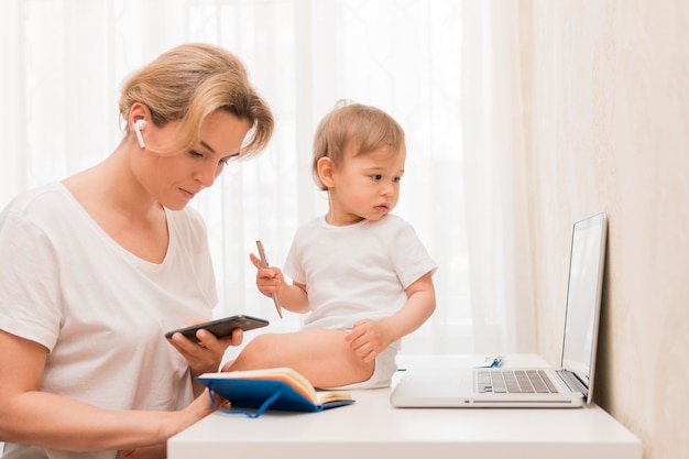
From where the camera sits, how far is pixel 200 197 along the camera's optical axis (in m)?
2.61

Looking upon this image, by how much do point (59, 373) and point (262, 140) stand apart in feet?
1.81

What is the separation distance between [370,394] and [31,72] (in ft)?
6.79

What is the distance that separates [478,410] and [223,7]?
1.98 metres

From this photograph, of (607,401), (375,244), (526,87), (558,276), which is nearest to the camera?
(607,401)

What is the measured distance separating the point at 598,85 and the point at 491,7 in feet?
4.68

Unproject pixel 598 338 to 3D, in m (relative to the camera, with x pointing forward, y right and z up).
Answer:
(1.20, 0.39, -0.17)

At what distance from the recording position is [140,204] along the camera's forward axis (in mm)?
1422

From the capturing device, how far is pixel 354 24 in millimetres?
2613

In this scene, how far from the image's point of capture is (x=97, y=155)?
2.72 meters

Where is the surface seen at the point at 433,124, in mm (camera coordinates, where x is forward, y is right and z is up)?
(2549, 293, 346)

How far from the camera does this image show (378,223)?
147 centimetres

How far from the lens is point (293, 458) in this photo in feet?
2.99

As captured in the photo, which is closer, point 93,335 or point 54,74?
point 93,335

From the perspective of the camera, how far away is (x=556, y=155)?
1.68m

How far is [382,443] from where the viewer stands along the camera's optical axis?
2.94 feet

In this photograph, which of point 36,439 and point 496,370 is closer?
point 36,439

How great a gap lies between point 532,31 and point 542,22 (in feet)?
1.47

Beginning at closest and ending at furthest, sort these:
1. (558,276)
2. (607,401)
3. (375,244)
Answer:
(607,401)
(375,244)
(558,276)

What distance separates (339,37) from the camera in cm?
261

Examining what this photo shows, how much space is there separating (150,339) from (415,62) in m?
1.58

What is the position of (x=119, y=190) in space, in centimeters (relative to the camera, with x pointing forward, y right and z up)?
(139, -40, 7)
